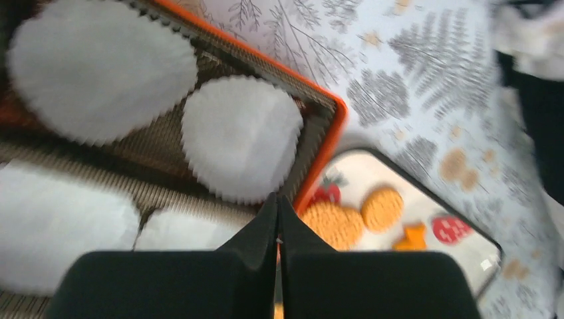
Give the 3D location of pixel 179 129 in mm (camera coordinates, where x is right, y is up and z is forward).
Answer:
(-79, 25, 217)

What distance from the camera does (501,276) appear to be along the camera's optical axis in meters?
0.458

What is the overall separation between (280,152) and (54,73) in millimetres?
166

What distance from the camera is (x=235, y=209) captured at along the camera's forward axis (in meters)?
0.246

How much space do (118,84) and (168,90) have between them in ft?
0.109

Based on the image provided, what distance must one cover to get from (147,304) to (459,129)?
0.374m

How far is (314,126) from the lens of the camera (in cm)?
23.0

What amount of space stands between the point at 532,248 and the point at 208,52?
22.61 inches

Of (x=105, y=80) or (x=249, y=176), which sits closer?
(x=105, y=80)

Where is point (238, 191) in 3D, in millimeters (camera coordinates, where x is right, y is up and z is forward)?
(-39, -24, 246)

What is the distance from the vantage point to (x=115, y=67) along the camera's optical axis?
196 mm

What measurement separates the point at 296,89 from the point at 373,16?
10.6 centimetres

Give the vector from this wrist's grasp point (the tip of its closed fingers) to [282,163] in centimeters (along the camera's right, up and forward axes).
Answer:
(0.2, 1.8, 9.2)

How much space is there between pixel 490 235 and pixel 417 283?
486mm

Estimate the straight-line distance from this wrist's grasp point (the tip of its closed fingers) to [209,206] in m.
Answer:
0.106

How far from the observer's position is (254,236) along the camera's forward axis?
9.0 cm

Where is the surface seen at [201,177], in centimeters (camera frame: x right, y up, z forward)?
(-6.6, -1.2, 23.1)

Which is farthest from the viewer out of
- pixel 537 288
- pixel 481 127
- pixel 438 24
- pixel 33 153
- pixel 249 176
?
pixel 537 288

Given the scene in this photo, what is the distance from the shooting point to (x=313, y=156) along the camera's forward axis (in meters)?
0.220

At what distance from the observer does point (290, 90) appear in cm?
22.4

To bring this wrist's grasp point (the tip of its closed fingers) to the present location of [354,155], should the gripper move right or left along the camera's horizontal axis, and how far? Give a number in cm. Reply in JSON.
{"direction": "right", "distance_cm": 7.2}

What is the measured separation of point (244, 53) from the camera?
0.207m

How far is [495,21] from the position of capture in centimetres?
29.5

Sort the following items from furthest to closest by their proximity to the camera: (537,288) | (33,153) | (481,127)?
1. (537,288)
2. (481,127)
3. (33,153)

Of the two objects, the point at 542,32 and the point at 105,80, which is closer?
the point at 105,80

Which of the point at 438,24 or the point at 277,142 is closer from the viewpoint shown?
the point at 277,142

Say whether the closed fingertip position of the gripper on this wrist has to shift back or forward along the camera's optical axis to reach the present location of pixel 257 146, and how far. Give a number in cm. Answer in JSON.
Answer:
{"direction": "forward", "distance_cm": 9.1}
